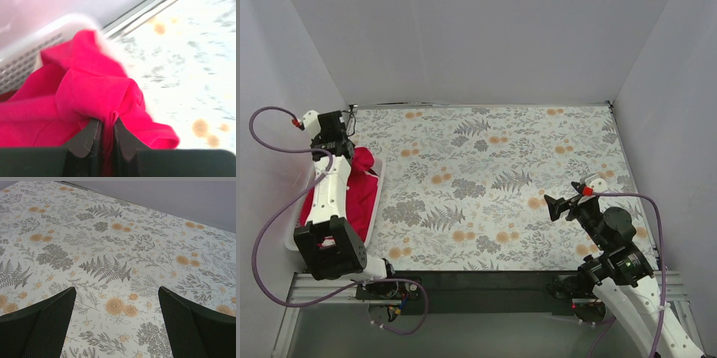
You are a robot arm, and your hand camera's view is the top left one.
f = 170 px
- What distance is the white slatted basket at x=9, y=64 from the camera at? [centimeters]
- The camera is 23.2 cm from the white slatted basket at x=9, y=64.
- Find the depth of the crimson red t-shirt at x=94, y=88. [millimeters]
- It's about 138 mm away.
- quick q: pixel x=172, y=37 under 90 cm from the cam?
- yep
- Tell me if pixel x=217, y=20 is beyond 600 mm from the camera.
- nope
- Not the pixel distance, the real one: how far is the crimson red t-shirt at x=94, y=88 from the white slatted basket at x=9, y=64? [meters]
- Around 0.164 m, point to point.
